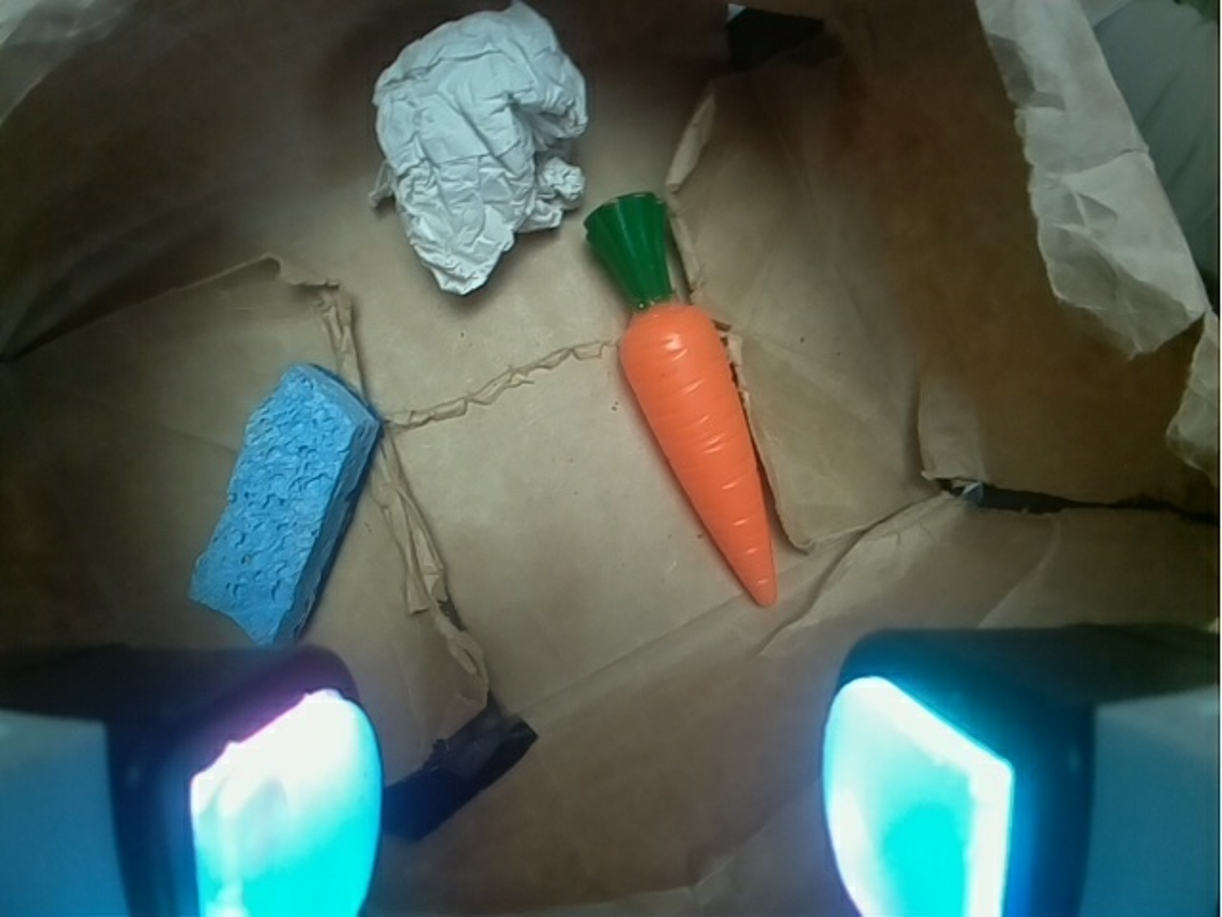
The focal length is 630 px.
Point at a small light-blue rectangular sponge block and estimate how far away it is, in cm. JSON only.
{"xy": [312, 438], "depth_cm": 15.6}
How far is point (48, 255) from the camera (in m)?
0.148
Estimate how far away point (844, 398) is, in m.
0.206
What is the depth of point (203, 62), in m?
0.136
